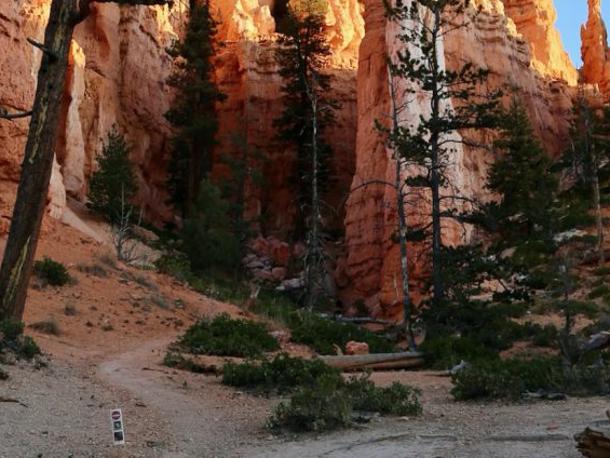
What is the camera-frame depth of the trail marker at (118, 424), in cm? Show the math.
Edges: (116, 408), (119, 445)
Real span across the view ≈ 32.8 cm
Span in the image = √((119 - 116)² + (445 - 408)²) = 37 px
Focal length ≈ 800 px
Depth = focal length · real span / span in the image = 800 · 32.8 / 37 = 709.2 cm
